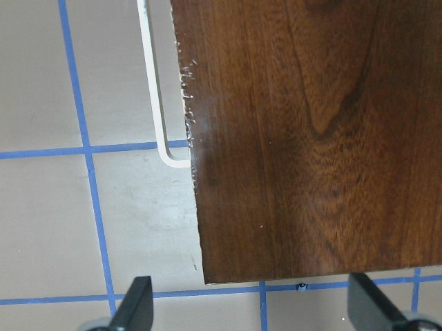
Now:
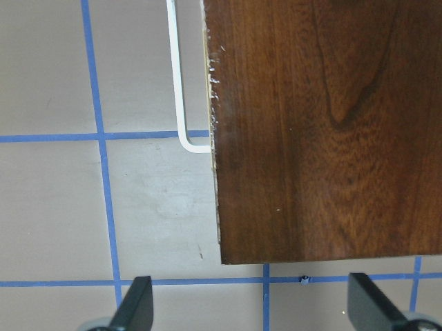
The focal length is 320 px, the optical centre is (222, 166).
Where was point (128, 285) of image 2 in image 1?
[122, 298]
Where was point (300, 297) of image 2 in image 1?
[298, 305]
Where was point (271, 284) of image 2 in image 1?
[267, 293]
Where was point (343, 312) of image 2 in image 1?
[343, 318]
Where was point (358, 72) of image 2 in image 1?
[338, 81]
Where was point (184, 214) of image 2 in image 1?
[176, 225]
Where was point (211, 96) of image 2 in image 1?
[185, 111]
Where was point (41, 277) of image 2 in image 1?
[34, 294]
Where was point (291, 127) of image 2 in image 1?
[270, 141]
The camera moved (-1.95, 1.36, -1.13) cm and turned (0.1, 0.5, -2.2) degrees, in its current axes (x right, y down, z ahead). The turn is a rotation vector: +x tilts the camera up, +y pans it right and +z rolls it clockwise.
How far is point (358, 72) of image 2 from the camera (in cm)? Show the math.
Same point in image 1: (338, 81)
Lens distortion: small
Without the rotation = (338, 81) rotated by (-0.1, -0.5, 2.2) degrees = (338, 86)
Shift in x = 338 - 358 = -20 px
Pixels from centre = 338 - 222 = 116 px
Depth = (focal length · move right - pixels from centre · move ahead) / shift = (320 · (-1.95) - 116 · (-1.13)) / (-20) = (-624 - (-131.08)) / (-20) = -492.92 / (-20) = 24.6 cm
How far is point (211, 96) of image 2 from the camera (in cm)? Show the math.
Same point in image 1: (185, 111)
Lens distortion: small
Without the rotation = (185, 111) rotated by (-0.1, -0.5, 2.2) degrees = (184, 110)
Shift in x = 184 - 211 = -27 px
Pixels from centre = 184 - 222 = -38 px
Depth = (focal length · move right - pixels from centre · move ahead) / shift = (320 · (-1.95) - (-38) · (-1.13)) / (-27) = (-624 - 42.94) / (-27) = -666.94 / (-27) = 24.7 cm
